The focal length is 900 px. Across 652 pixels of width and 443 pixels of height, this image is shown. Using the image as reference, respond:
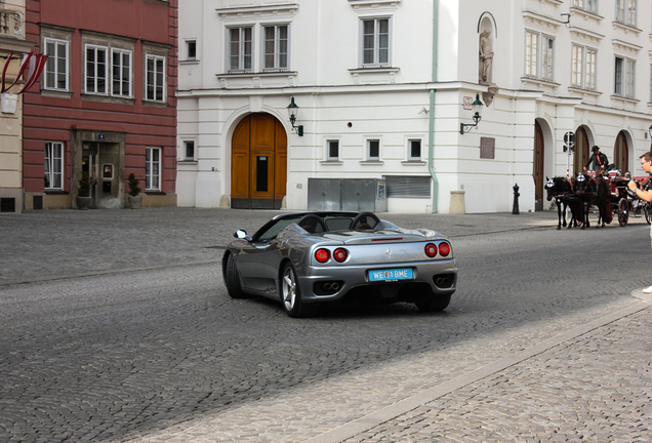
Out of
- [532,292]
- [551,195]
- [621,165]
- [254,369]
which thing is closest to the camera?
[254,369]

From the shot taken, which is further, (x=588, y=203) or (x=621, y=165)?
(x=621, y=165)

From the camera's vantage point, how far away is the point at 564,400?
5797 millimetres

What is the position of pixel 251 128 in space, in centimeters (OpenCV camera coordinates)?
(-313, -391, 3784)

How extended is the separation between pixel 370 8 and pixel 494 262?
815 inches

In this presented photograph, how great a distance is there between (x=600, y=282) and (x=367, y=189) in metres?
21.6

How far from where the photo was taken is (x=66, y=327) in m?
8.97

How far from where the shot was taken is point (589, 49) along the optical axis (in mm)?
42094

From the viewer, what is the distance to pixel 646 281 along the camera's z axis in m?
13.0

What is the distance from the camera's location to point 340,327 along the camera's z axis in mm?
8914

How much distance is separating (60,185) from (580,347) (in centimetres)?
2850

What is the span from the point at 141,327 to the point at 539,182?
32.3 metres

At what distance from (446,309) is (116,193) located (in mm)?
26921

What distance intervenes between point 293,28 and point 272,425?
106 ft

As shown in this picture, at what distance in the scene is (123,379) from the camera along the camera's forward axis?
654 cm

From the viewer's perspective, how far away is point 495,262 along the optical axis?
53.0 feet

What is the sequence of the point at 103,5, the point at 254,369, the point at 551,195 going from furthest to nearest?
the point at 103,5
the point at 551,195
the point at 254,369

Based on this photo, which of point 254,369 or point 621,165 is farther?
point 621,165

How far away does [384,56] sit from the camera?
34.8m

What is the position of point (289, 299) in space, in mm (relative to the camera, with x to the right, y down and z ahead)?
(-390, 841, 9633)

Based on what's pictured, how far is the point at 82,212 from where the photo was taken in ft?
101

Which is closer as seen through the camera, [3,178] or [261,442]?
[261,442]

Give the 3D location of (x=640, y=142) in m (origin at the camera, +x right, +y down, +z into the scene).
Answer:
(16.38, -4.14, 46.84)
